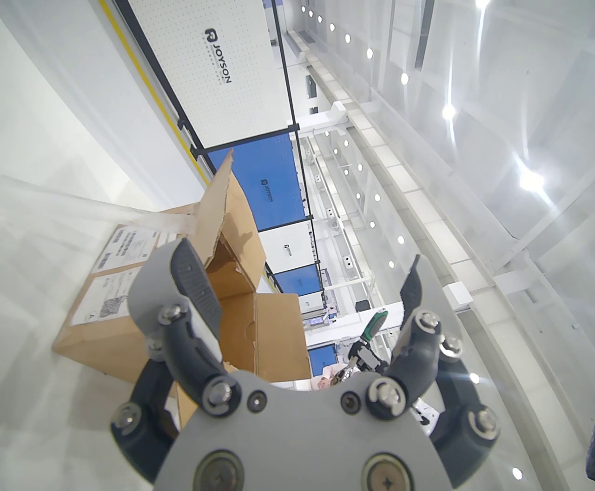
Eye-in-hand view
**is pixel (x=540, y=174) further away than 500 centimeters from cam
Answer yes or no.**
no

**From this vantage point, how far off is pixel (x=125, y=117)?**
Pixel (x=125, y=117) lies at roughly 140 centimeters from the camera.

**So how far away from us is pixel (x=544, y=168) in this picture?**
The distance between the lens and pixel (x=544, y=168) is 293 centimeters.

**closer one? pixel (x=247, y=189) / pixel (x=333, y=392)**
Between pixel (x=247, y=189) and pixel (x=333, y=392), the one more in the foreground is pixel (x=333, y=392).

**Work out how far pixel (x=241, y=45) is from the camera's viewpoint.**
Pixel (x=241, y=45) is at a depth of 172 centimeters.

